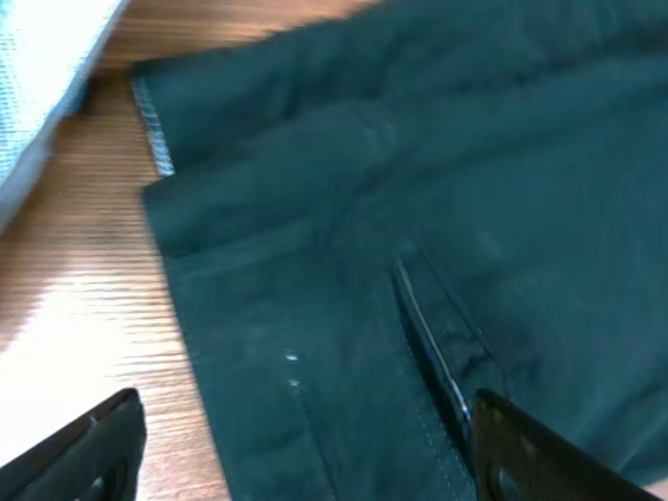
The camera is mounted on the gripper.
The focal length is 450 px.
Which has the lower depth value, pixel [17, 89] or pixel [277, 240]?
pixel [17, 89]
What is the true 3D distance from pixel [486, 291] to pixel [256, 29], in centimetres? Leave out the unit.
16
From this vantage point, how far off is pixel [256, 29], in centimetres? Leave out the unit.
20
